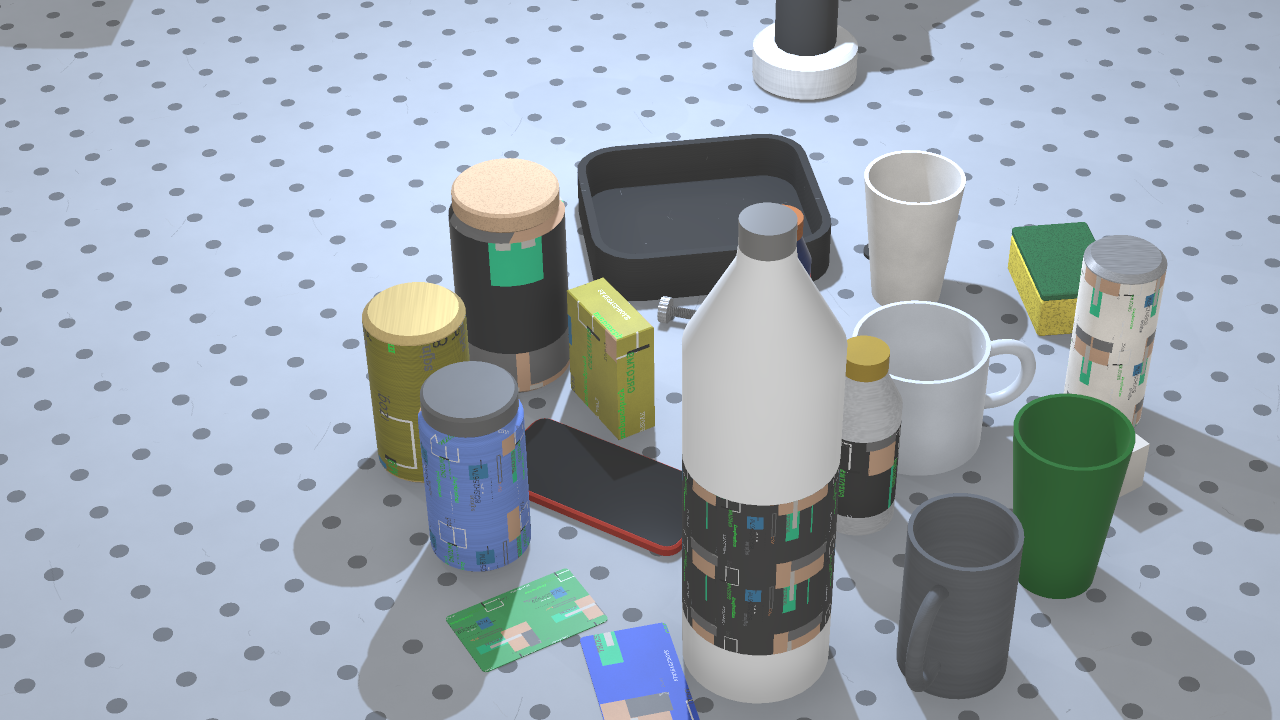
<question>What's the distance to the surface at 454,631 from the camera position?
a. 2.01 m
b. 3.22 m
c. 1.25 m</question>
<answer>c.</answer>
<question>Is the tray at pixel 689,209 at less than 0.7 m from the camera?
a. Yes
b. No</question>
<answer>b.</answer>
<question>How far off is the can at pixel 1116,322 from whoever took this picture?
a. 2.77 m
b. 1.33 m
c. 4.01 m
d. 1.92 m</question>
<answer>b.</answer>
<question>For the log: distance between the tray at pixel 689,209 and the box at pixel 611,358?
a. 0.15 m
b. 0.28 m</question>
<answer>b.</answer>
